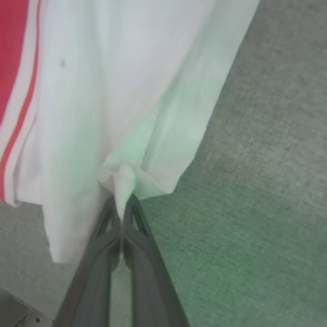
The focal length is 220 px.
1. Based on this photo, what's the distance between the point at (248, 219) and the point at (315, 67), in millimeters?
64 millimeters
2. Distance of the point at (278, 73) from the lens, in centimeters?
9.7 centimeters
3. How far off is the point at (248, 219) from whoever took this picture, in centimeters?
10.3 centimeters
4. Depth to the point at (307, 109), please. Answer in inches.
3.9 inches
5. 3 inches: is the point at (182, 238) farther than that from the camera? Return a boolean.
true
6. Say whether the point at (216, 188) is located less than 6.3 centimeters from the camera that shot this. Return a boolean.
false
